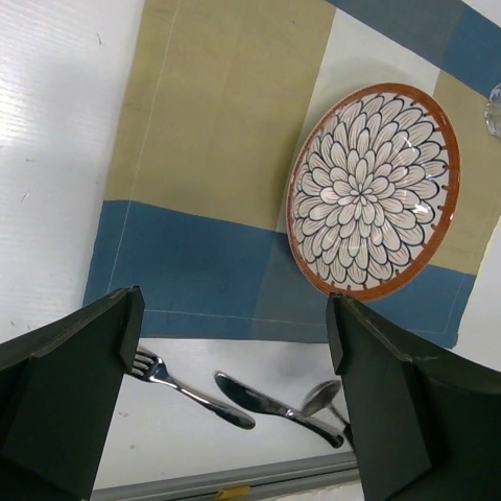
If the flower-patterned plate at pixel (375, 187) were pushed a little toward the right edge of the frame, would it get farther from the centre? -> Yes.
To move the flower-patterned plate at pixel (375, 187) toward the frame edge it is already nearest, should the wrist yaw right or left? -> Left.
